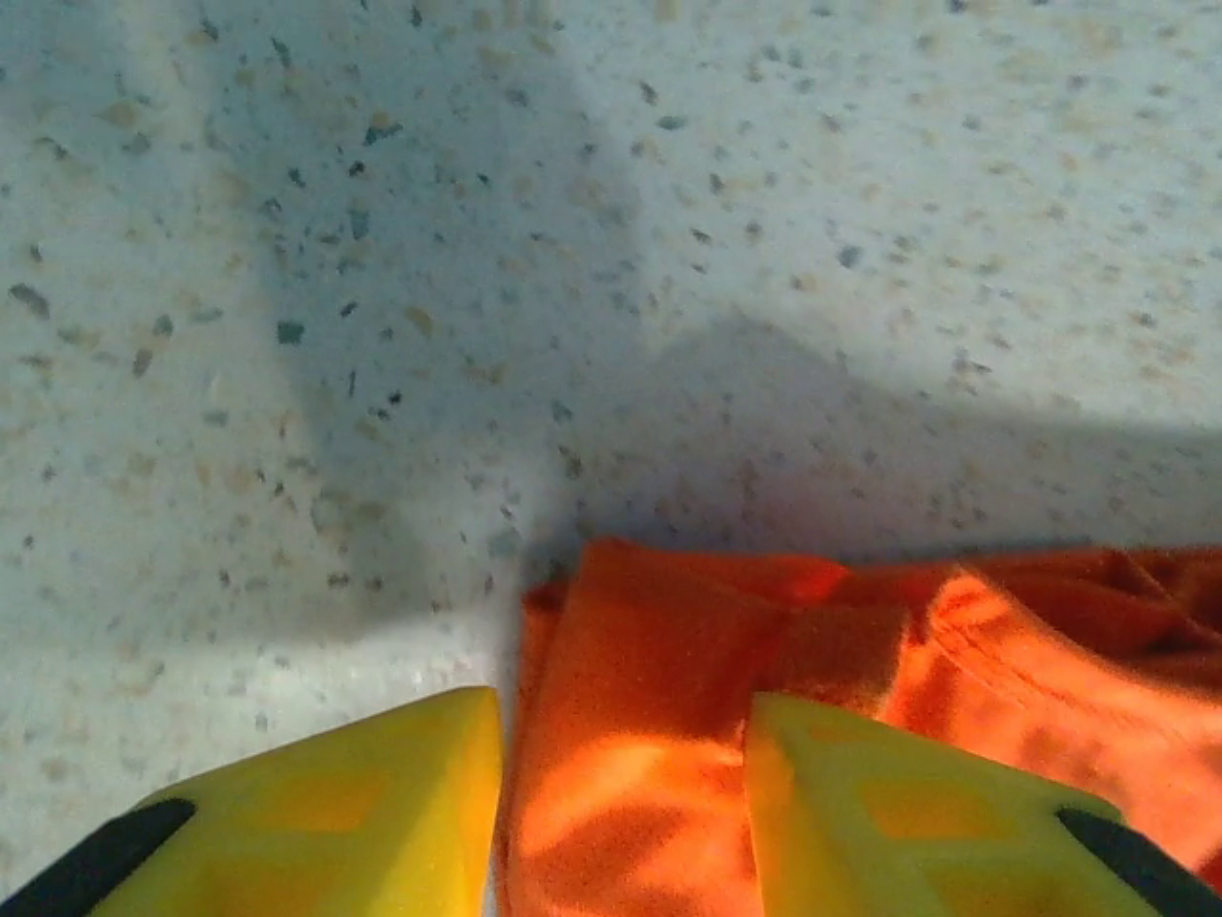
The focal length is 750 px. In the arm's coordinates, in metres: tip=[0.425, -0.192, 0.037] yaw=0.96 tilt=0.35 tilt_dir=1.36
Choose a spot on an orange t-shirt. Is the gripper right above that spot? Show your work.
Orange t-shirt: pixel (1066, 667)
Where the gripper would land: (603, 695)
Offset right in the image ~ 0.064 m
Offset up in the image ~ 0.000 m
Image right, in the arm's axes = (cos(yaw), sin(yaw)) = (cos(0.96), sin(0.96)) = (0.574, 0.819)
Image up, in the arm's axes = (-sin(yaw), cos(yaw)) = (-0.819, 0.574)
Move = offset right * image right + offset up * image up = 0.064 * (0.574, 0.819) + 0.000 * (-0.819, 0.574) = (0.037, 0.052) m
Target = tip + move = (0.425, -0.192) + (0.037, 0.052) = (0.462, -0.140) m
Length of the move = sqrt(0.037**2 + 0.052**2) = 0.064 m
Lined up (within 0.02 m)? 0.064 >= 0.02, so no
